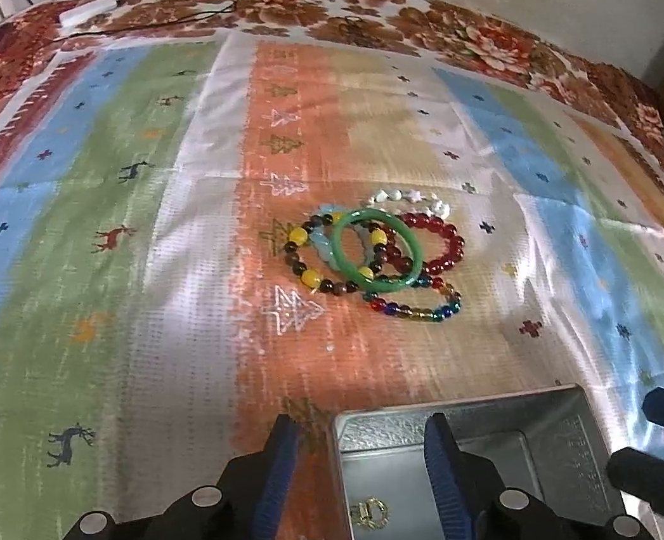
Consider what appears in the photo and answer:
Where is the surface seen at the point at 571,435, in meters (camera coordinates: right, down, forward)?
(0.133, 0.088, 0.172)

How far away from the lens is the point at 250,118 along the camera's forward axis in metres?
0.421

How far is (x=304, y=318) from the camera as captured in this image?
0.260 m

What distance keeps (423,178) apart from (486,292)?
0.144m

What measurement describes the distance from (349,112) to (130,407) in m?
0.407

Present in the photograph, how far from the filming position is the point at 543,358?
0.873 feet

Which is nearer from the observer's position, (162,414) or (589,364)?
(162,414)

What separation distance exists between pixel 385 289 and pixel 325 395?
0.306 feet

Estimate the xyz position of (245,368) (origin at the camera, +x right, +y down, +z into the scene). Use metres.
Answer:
(-0.053, 0.058, 0.227)

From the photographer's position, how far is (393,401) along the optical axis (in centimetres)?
22.8

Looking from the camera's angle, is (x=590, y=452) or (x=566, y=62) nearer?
(x=590, y=452)

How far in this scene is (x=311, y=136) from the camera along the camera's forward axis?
16.24 inches

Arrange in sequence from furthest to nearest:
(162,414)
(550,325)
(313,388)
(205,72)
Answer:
(205,72), (550,325), (313,388), (162,414)

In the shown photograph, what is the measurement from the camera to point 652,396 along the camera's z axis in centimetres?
13.4

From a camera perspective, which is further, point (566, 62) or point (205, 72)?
point (566, 62)

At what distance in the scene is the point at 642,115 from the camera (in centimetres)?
82.0

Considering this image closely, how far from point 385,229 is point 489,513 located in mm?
273

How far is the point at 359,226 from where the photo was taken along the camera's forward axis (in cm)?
32.1

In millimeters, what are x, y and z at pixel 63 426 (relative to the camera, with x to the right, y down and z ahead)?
(-160, 83, 176)

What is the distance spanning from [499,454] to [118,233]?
12.56 inches

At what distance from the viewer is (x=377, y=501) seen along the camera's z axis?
0.183m

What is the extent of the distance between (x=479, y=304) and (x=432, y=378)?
88 millimetres

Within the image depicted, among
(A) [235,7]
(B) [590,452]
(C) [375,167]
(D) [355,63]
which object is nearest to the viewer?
(B) [590,452]
